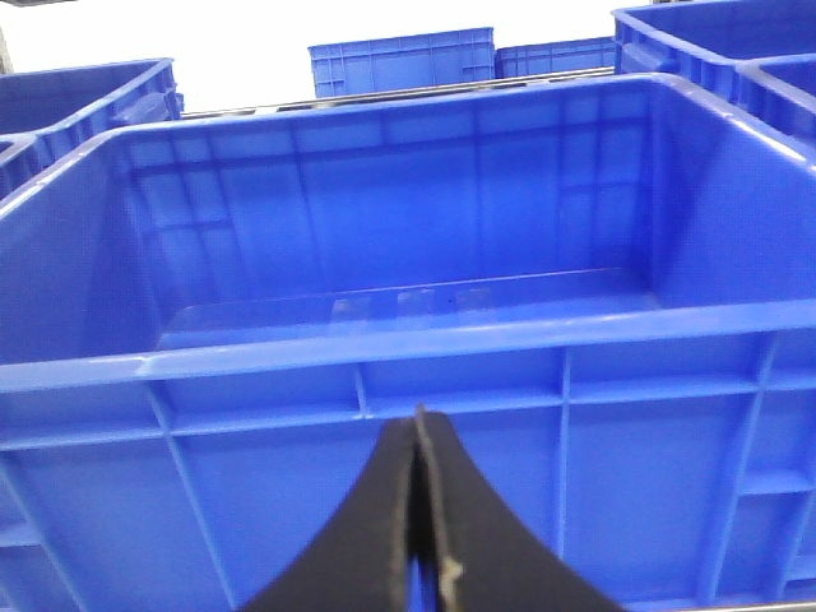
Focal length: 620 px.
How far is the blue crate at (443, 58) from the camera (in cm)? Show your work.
True size ~ 39.1 cm
Edges: (312, 72), (494, 52)
Size in the image = sqrt((494 - 312)**2 + (72 - 52)**2) = 183 px
Depth = focal length * true size / size in the image = 620 * 39.1 / 183 = 132.5 cm
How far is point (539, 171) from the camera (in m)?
0.481
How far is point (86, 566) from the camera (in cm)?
24.7
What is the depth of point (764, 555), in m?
0.248
